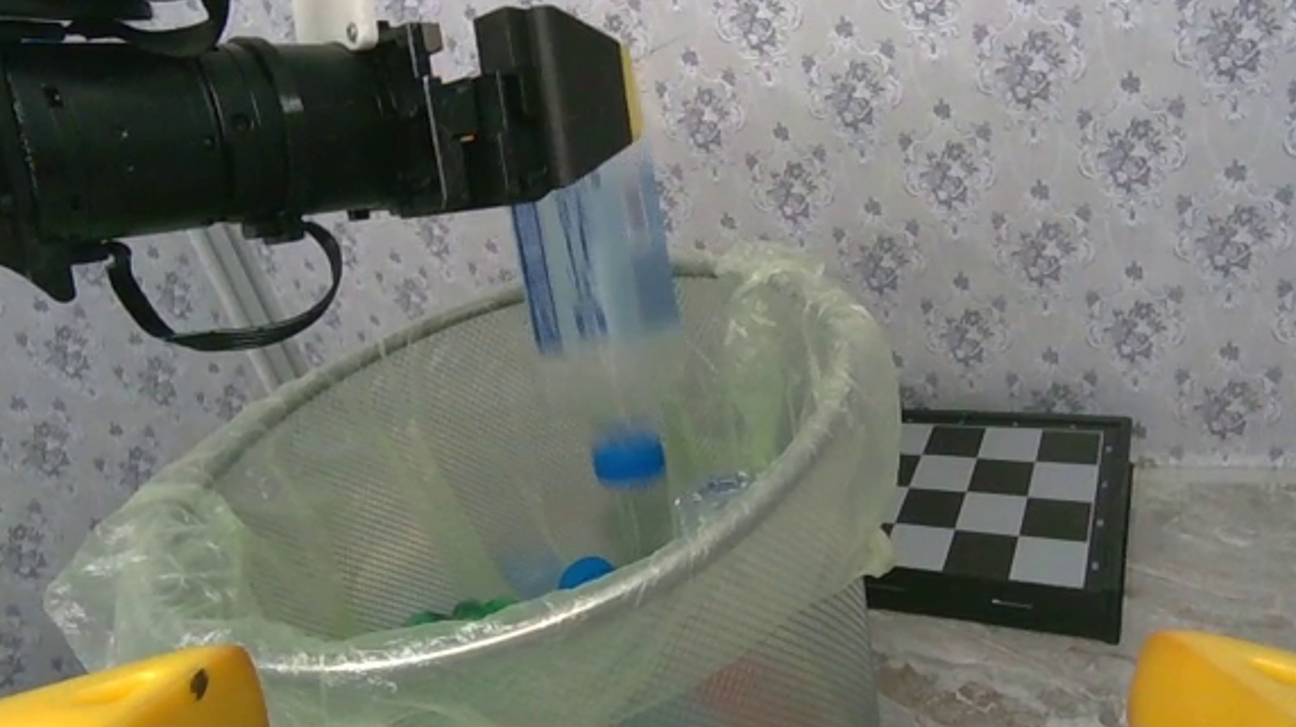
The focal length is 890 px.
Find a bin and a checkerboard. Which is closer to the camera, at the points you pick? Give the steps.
Bin: at (662, 725), depth: about 25.8 cm
Checkerboard: at (1009, 528), depth: about 56.1 cm
Depths: 25.8 < 56.1
Closer: bin
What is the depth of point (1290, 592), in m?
0.515
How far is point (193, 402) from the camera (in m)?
0.886
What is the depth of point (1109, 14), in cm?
53.8
